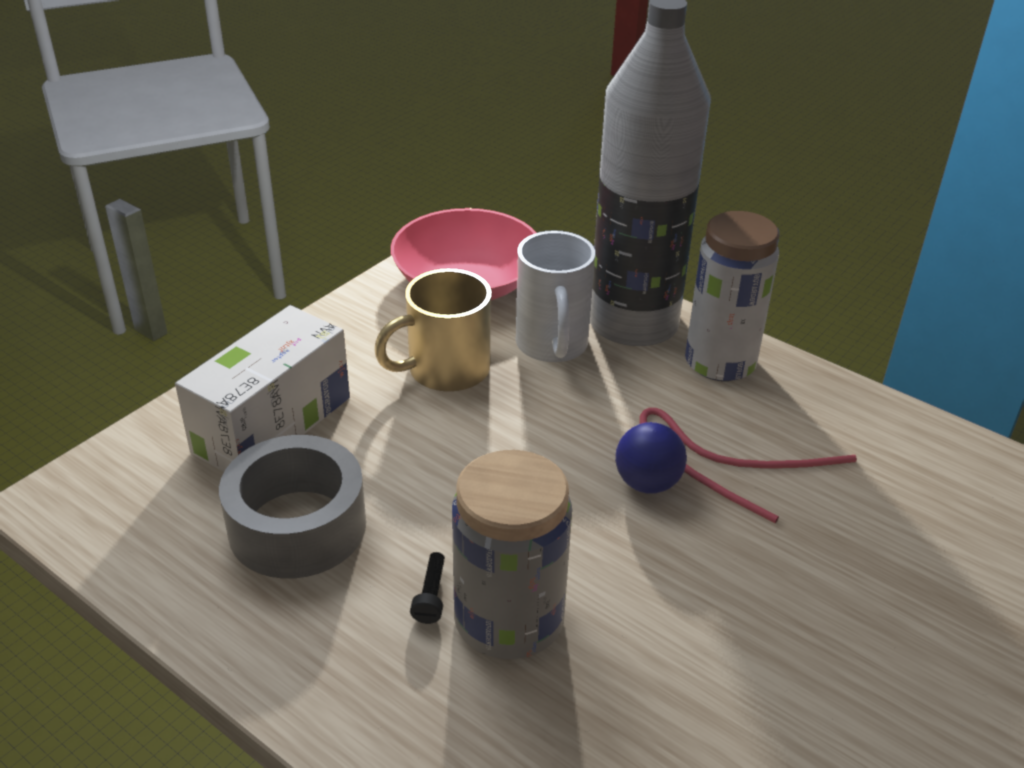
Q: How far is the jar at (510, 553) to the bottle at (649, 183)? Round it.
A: About 39 centimeters apart.
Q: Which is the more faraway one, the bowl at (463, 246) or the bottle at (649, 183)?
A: I think the bowl.
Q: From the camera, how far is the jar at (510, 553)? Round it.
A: The depth is 70 centimeters.
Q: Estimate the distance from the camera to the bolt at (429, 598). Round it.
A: 79 centimeters.
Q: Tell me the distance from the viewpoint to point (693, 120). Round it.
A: It's 92 centimeters away.
